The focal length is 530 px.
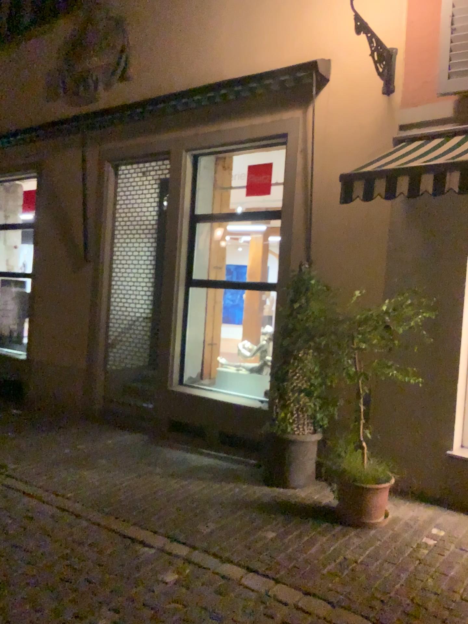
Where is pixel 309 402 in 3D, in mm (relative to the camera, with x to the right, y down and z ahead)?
(608, 771, 4176)

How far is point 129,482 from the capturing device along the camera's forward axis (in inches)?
193

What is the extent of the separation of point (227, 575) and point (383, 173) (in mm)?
2964

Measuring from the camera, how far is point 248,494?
15.1 ft

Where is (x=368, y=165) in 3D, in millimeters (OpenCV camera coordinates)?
(1038, -1072, 4039)

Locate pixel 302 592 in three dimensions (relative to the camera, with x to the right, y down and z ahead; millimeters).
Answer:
(424, 1759, 3219)

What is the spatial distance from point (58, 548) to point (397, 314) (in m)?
2.94

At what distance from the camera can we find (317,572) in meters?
3.44

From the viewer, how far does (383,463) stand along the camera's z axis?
4.32 metres

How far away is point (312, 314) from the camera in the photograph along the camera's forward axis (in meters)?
4.43

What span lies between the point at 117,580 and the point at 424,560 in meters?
2.06

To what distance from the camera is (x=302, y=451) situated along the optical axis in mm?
4238

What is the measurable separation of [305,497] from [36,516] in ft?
7.07

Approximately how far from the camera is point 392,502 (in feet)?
15.6

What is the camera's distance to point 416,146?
425cm

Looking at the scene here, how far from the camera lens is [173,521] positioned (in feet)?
13.5
